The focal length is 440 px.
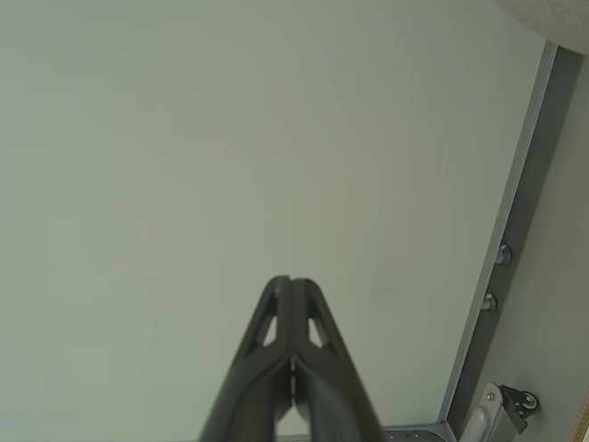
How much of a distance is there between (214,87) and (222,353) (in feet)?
1.50

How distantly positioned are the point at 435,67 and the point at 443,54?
1.8cm

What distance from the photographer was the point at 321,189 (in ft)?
2.18

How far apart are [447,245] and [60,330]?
668 mm

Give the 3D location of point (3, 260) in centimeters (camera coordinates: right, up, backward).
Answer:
(-45.0, -6.0, -64.6)

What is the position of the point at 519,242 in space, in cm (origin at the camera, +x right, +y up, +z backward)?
(40.0, -3.9, -78.7)

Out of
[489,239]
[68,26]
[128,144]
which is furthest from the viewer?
[489,239]

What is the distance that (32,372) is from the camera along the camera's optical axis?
2.439ft

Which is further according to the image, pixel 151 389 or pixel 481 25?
pixel 151 389

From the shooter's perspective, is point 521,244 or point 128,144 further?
point 521,244

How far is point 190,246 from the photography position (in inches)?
26.73

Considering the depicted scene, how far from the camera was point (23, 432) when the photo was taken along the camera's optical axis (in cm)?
80.4

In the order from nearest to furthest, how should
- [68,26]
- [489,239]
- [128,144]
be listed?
1. [68,26]
2. [128,144]
3. [489,239]

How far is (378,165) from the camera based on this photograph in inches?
25.93

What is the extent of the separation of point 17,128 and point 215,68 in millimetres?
280

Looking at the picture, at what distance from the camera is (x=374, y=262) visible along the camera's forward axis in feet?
2.39

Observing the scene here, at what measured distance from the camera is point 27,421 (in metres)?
0.79

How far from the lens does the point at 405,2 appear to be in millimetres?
571

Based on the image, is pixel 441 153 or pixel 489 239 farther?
pixel 489 239

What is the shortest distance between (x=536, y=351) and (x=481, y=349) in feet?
0.56

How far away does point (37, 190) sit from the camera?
2.006 ft

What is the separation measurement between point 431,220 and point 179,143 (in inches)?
15.94

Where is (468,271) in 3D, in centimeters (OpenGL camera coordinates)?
(30.0, -8.9, -75.6)
